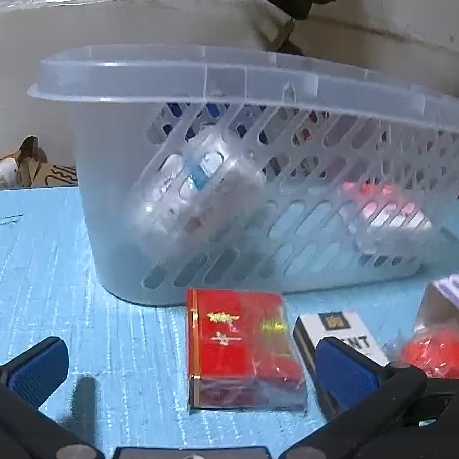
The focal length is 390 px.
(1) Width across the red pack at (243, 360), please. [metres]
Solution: 0.043 metres
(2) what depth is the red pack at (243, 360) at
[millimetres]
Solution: 150 millimetres
